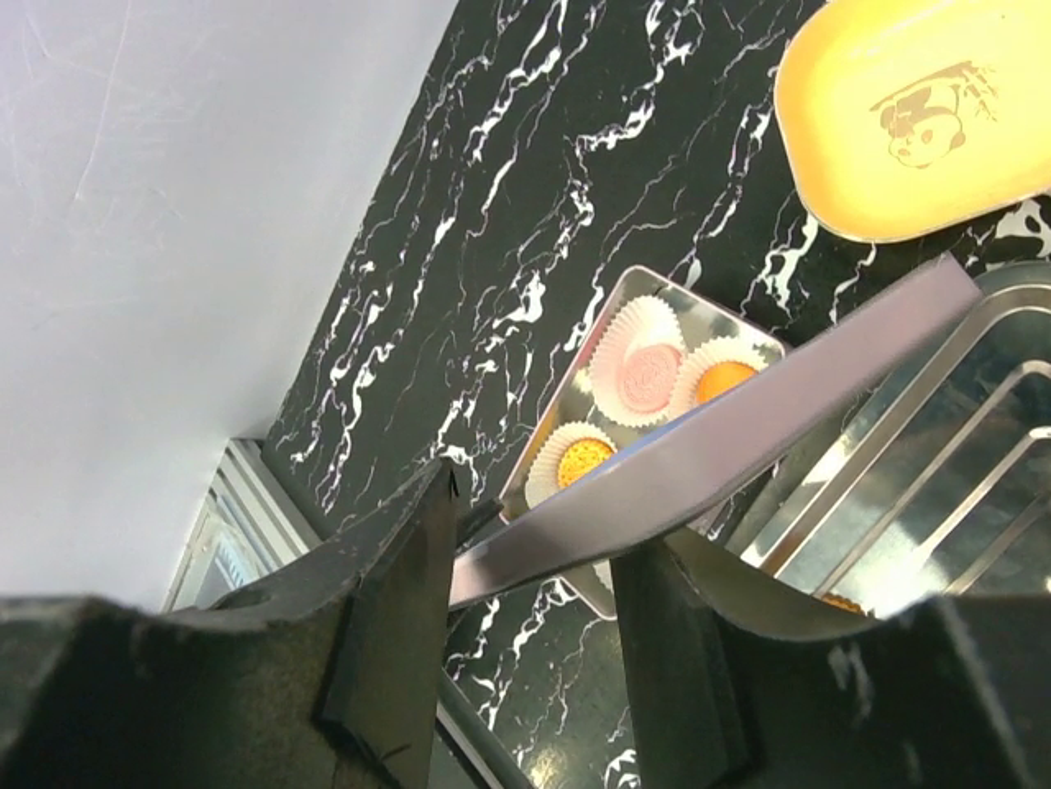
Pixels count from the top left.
Would panning the wrist camera slightly right bring the yellow panda bowl at 913,102 nearer the image centre?

Yes

Should someone behind the camera, looking the same way, grab the yellow panda bowl at 913,102 with their right or left hand to avoid reaching across their body?

Right

